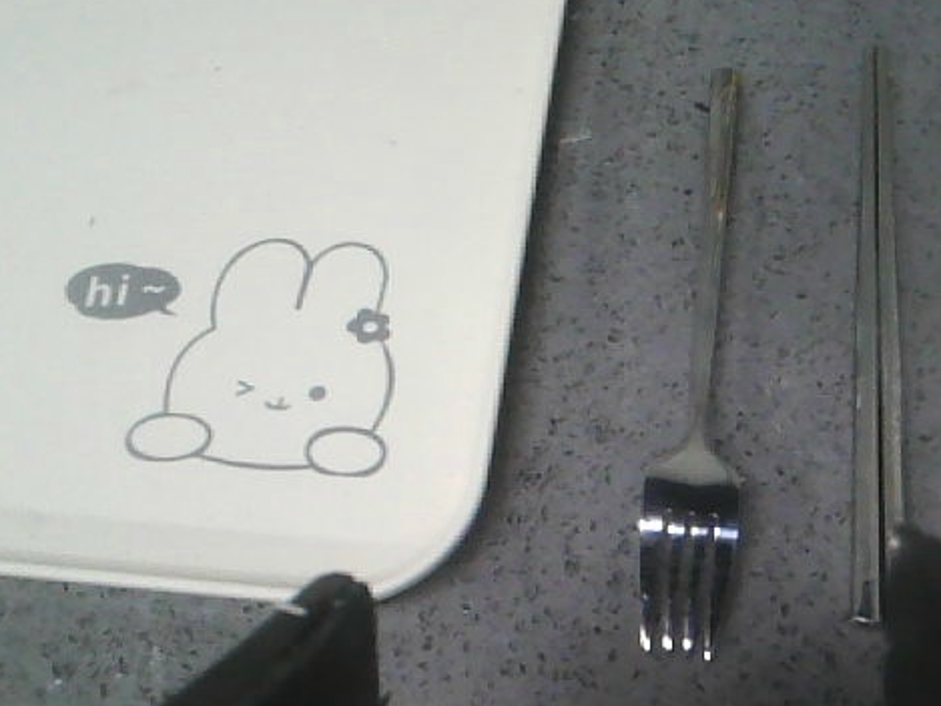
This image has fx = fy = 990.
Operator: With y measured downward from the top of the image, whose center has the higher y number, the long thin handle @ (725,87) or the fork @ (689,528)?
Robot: The fork.
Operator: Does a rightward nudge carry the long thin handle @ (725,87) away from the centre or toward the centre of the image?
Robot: Away from the centre.
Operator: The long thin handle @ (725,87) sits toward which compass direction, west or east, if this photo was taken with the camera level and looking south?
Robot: West.
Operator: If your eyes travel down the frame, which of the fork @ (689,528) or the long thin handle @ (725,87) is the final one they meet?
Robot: The fork.
